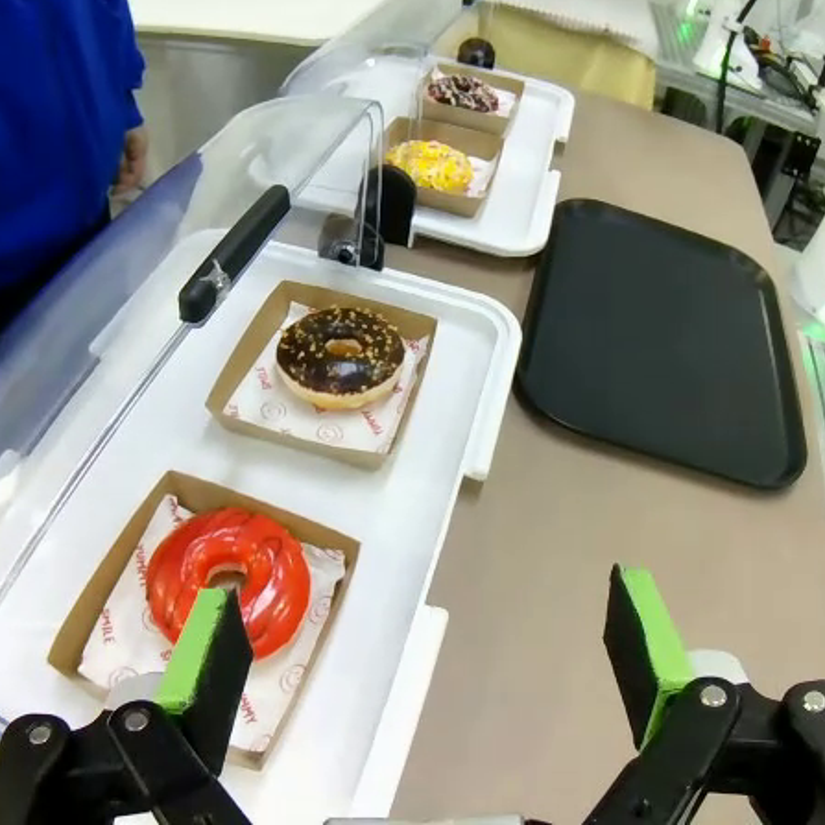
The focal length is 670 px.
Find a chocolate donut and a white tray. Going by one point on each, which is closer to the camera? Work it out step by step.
Chocolate donut: at (340, 358), depth ≈ 47.9 cm
White tray: at (512, 224), depth ≈ 66.4 cm
Compare the depths: 47.9 < 66.4
Closer to the camera: chocolate donut
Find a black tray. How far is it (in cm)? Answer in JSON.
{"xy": [656, 349], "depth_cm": 56.5}
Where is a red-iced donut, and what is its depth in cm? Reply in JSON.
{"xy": [229, 539], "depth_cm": 36.4}
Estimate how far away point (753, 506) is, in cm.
46.0
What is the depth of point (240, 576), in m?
0.365
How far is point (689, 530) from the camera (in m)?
0.441
